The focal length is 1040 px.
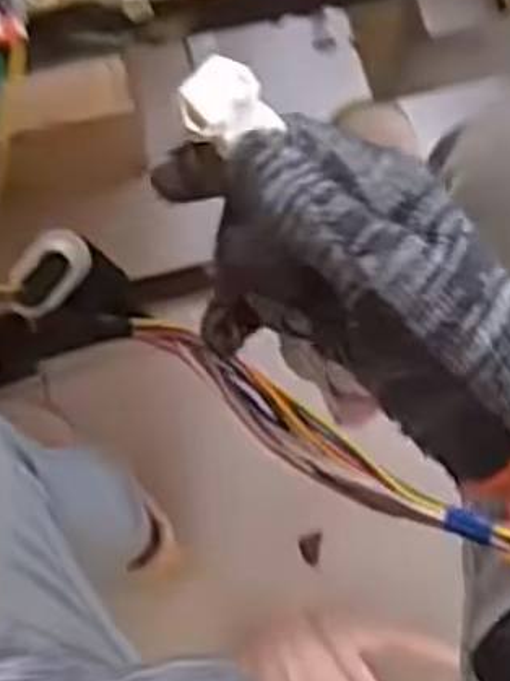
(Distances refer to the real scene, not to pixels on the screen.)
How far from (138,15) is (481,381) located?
0.15 metres

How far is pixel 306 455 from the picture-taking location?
0.49 m

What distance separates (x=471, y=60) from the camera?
52.6cm

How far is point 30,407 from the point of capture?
3.403 ft

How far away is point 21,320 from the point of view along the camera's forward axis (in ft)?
1.56

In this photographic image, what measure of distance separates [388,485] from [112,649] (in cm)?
21.5

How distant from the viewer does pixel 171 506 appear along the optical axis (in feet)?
3.60

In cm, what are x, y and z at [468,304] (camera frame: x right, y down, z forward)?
(5.9, -1.0, 28.5)

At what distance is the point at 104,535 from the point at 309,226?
64.2 centimetres

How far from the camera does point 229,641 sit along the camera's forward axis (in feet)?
3.51

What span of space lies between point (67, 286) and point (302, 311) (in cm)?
17.0

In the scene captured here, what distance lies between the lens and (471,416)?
0.30 m

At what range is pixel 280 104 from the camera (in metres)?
0.92

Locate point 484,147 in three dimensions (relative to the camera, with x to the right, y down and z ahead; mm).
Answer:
(100, -84, 446)

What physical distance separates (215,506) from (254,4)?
2.554ft

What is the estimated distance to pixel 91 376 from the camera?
1.10m

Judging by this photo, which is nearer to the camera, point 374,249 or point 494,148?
point 374,249

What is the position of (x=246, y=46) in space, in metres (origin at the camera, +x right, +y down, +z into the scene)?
(-0.008, -0.267, 0.920)
